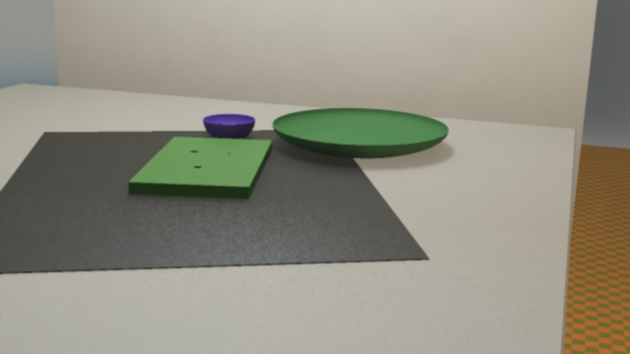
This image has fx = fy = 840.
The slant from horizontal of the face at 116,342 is 0 deg.
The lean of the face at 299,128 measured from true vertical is 65 deg.
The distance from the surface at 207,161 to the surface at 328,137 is 21.3 centimetres.
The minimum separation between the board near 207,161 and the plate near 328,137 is 1.0 centimetres.
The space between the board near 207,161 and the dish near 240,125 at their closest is 3.0 centimetres.
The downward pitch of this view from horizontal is 16 deg.
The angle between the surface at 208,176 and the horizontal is 0 deg.
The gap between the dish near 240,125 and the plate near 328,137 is 2.4 centimetres.
